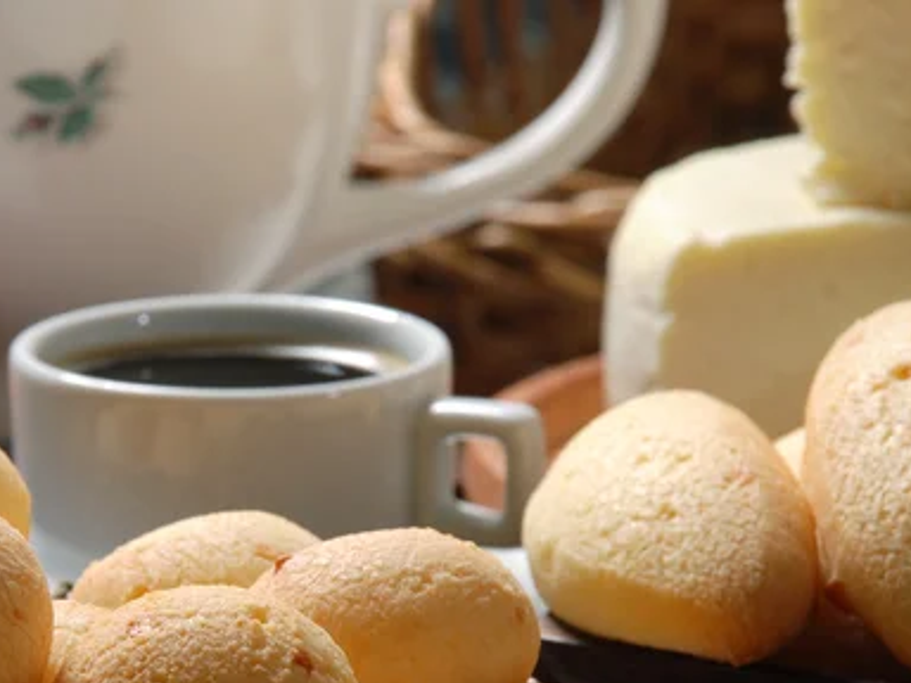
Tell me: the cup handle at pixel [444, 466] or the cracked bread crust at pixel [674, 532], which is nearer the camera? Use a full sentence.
In the depth comparison of the cup handle at pixel [444, 466] and the cracked bread crust at pixel [674, 532], the closer one is the cracked bread crust.
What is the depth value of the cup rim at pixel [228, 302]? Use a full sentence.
The distance from the camera to the cup rim at pixel [228, 302] comes out to 0.539 m.
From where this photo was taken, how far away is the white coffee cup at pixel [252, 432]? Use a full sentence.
The white coffee cup at pixel [252, 432] appears at a camera distance of 0.488 m.
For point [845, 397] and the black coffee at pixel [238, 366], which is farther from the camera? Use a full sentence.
Between point [845, 397] and the black coffee at pixel [238, 366], the more distant from the lens is the black coffee at pixel [238, 366].
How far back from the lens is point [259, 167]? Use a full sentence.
From where the picture was taken, point [259, 167] is about 0.588 m away.
